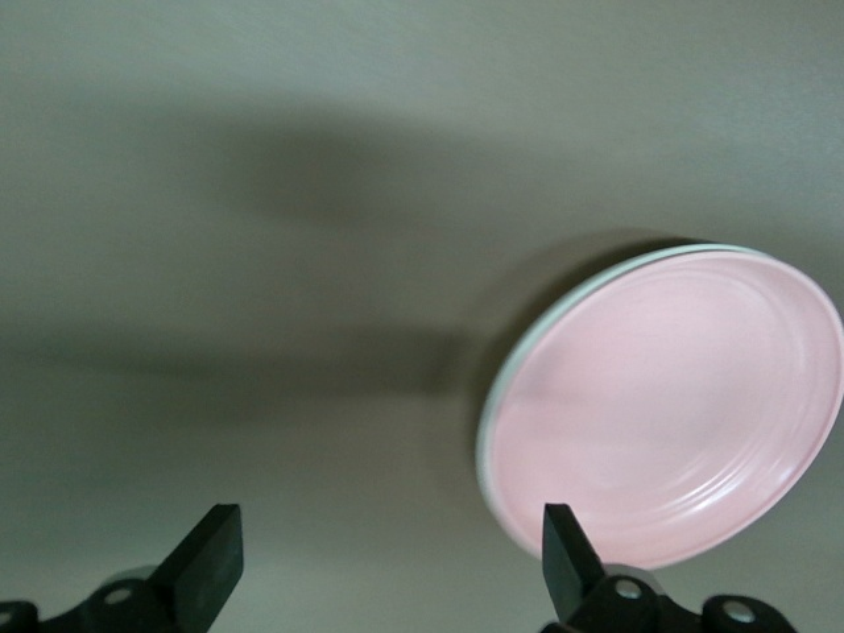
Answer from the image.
The estimated depth of the beige plate near (508,383) from the camera is 0.249 m.
The off-center distance of the beige plate near (508,383) from the gripper centerline is 0.050 m to the right.
Seen from the hand camera, aiming at the beige plate near (508,383) calls for a shift up.
